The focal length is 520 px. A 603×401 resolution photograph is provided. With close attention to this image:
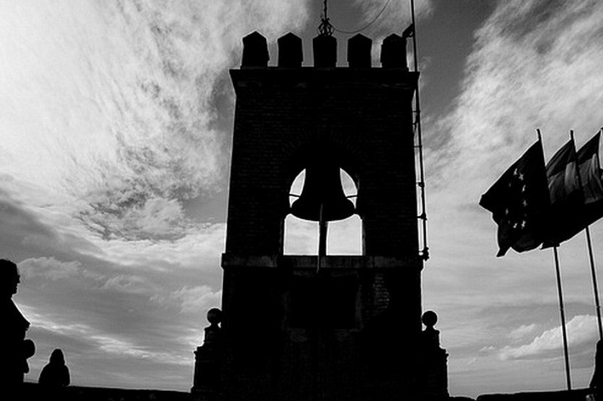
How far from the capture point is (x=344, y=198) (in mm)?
9238

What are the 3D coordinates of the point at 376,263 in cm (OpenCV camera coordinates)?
(121, 100, 826)

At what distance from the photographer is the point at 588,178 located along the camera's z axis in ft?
37.9

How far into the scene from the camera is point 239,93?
9441 millimetres

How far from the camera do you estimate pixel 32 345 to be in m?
5.14

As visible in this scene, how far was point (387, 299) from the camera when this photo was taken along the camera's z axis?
26.6 feet

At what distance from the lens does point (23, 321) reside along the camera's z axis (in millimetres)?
5098

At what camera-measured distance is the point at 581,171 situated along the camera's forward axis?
11808 mm

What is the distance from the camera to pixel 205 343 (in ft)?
25.6

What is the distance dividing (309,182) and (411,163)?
6.04ft

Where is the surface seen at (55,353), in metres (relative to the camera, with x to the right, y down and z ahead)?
(-3.33, 2.08, 7.16)

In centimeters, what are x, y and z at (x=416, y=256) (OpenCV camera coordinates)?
(186, 90, 829)

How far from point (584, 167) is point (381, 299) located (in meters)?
6.80

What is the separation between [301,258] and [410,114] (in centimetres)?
333

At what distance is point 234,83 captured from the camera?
9.48 m

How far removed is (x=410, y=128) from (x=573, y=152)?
5.50 meters
